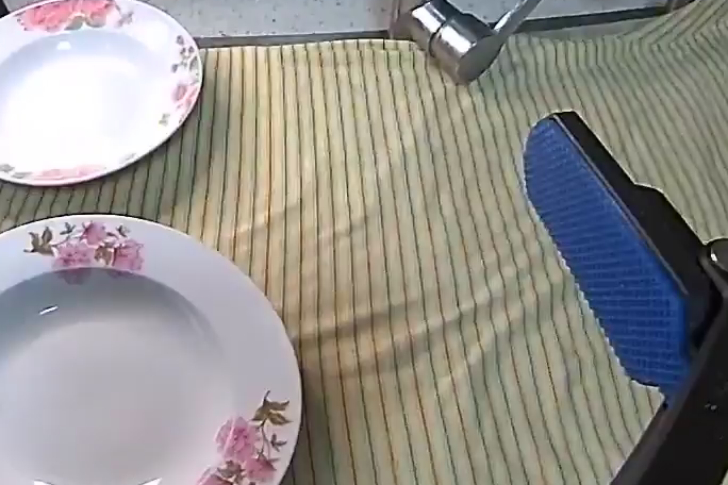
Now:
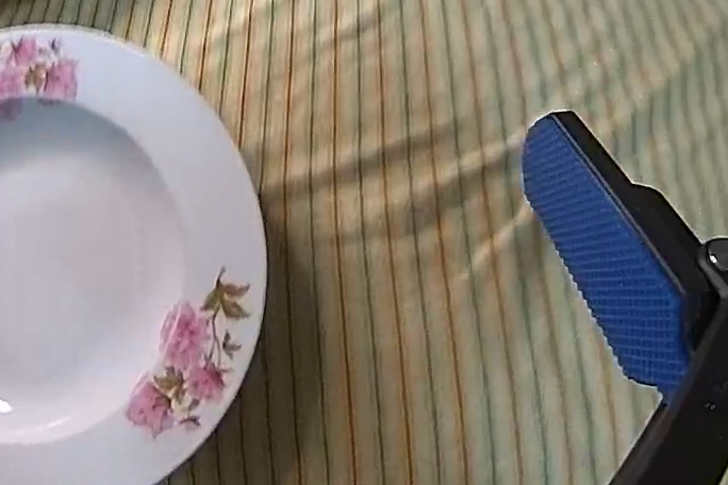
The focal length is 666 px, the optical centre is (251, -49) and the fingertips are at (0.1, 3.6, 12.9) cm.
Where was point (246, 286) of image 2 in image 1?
[286, 402]
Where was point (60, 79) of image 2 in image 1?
[126, 256]
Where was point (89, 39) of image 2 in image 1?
[151, 227]
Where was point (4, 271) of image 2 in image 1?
[84, 401]
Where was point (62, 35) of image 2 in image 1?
[127, 223]
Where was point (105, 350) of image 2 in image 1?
[168, 458]
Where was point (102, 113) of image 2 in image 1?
[162, 281]
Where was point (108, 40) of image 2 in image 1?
[165, 228]
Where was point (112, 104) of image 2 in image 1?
[170, 275]
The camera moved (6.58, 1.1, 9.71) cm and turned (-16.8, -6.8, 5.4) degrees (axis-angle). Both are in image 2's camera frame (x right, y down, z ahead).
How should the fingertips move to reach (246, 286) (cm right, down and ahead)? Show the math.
Same point in image 1: (286, 402)
Lens distortion: too large to triangulate
Depth by eye ≈ 19.8 cm
Right of the camera ≈ -0.2 cm
Down from the camera ≈ 10.9 cm
From the fingertips = (right, down, depth) − fingertips = (-0.2, 10.9, 19.8) − (0.1, 3.6, 12.9) = (-0.3, 7.3, 6.9) cm
If I closed now, would that point be between the fingertips? no
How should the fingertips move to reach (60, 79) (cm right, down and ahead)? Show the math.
Same point in image 1: (126, 256)
Lens distortion: large, but it has little effect on this depth
Corrected for the turn = (126, 256) rotated by (16.8, 6.8, -5.4) degrees = (231, 46)
Disparity in x = 231 − 60 = 171 px
Pixels from centre = 231 − 251 = -20 px
Depth = (focal length × move right − pixels from centre × move ahead) / disparity = (666 × 6.58 − (-20) × 9.71) / 171 = (4382.28 − (-194.2)) / 171 = 4576.48 / 171 = 26.8 cm
Right of the camera ≈ -8.0 cm
Down from the camera ≈ 5.3 cm
From the fingertips = (right, down, depth) − fingertips = (-8.0, 5.3, 26.8) − (0.1, 3.6, 12.9) = (-8.1, 1.7, 13.9) cm
If I closed now, would that point be between the fingertips? no
